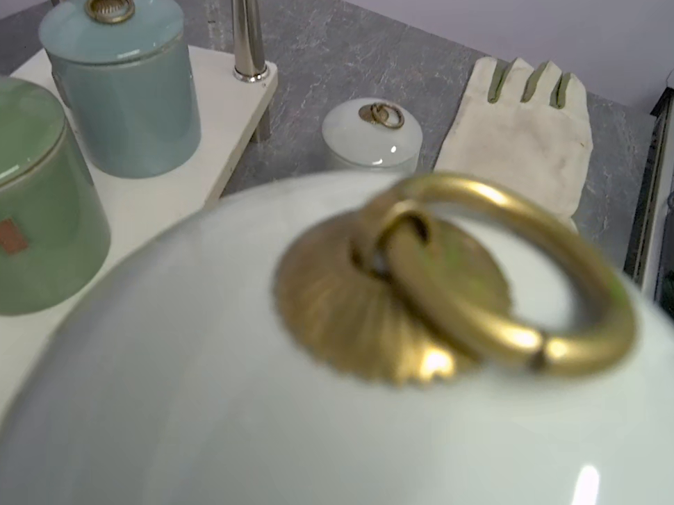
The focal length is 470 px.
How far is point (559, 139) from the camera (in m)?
0.463
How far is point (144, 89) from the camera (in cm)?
27.4
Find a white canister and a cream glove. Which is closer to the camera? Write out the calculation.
White canister: pixel (369, 130), depth ≈ 33.4 cm
Cream glove: pixel (518, 142), depth ≈ 46.3 cm
Depths: 33.4 < 46.3
Closer: white canister
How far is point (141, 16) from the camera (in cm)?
26.9
